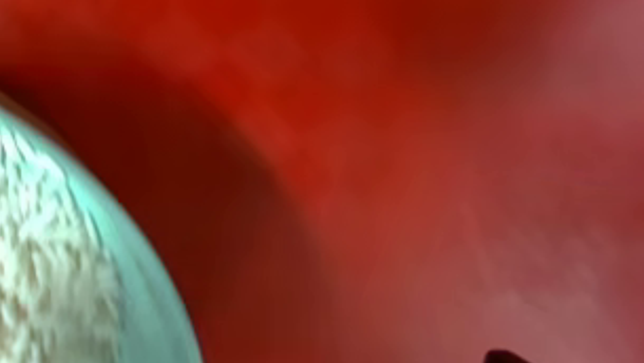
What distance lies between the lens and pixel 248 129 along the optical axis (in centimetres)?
13.8

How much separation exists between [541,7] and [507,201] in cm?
4.2

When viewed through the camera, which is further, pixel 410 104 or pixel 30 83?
pixel 410 104

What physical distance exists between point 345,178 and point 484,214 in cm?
3.4

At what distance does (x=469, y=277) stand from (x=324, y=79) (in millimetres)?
60

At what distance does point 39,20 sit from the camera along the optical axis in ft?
0.39

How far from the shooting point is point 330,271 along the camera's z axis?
15.5cm

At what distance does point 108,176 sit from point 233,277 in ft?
0.12

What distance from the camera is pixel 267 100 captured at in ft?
0.45

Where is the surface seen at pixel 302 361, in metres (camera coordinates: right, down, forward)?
(-0.005, 0.041, 0.162)

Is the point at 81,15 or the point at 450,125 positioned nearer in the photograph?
the point at 81,15

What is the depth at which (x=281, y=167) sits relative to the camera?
14.3 cm

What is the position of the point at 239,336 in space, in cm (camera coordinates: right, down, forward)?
(-1.9, 3.5, 15.5)

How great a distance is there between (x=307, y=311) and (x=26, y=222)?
2.58 inches

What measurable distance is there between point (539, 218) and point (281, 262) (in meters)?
0.06

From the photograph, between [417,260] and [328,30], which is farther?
[417,260]

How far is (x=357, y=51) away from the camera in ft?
0.46

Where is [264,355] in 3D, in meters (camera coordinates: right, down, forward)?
(-0.013, 0.040, 0.158)

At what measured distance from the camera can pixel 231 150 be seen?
0.14 m

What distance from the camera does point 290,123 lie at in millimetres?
140

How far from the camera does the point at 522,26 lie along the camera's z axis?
147mm
